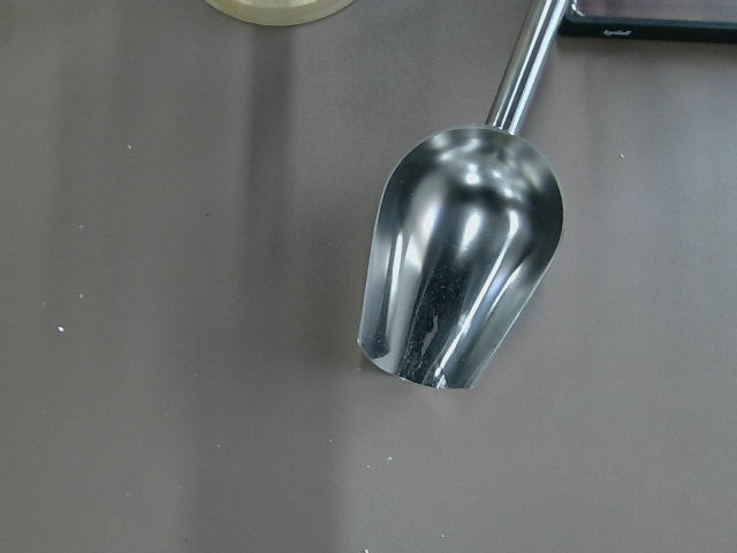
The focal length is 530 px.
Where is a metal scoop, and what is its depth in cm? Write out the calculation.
Position in the image: (466, 271)
Edge pixels: (394, 170), (562, 207)
Apparent size = √((562 - 394)² + (207 - 170)²) = 172 px
Actual size ≈ 9.3 cm
Depth = focal length × actual size / apparent size = 530 × 9.3 / 172 = 28.7 cm
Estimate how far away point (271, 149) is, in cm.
32.7
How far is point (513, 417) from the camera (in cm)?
31.2
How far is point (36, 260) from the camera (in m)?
0.327
